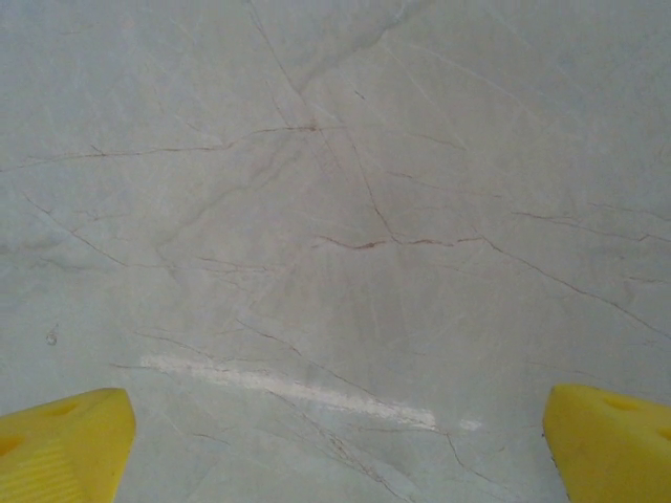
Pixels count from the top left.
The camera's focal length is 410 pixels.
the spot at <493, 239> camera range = 16.6 centimeters
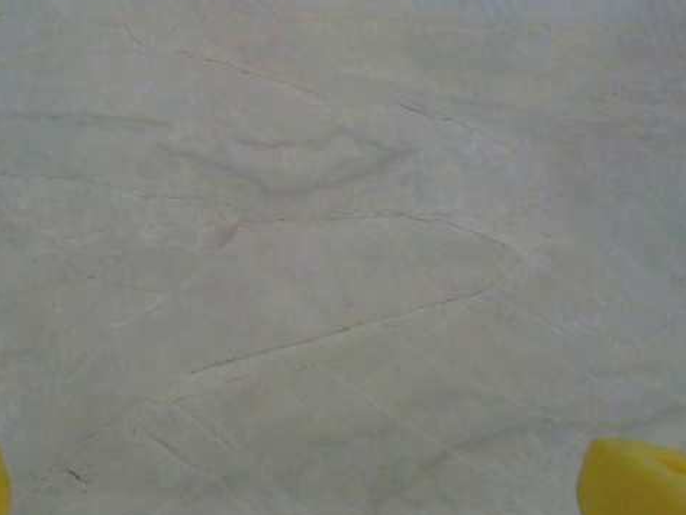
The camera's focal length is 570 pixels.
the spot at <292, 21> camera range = 28.0 centimeters
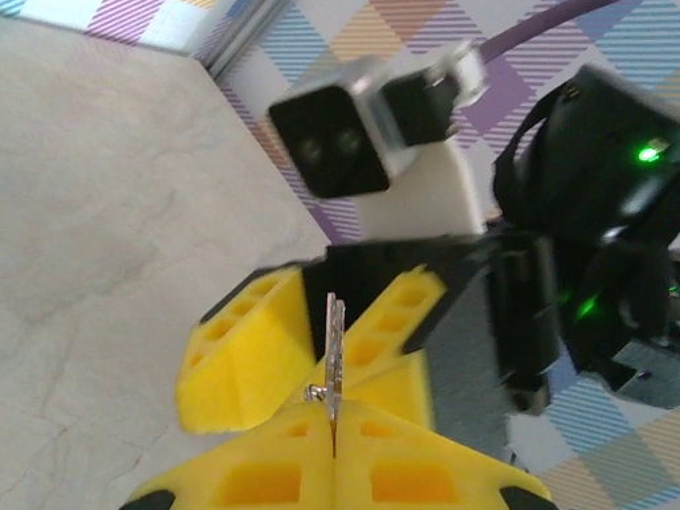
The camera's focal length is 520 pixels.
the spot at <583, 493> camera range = 75.8 centimeters
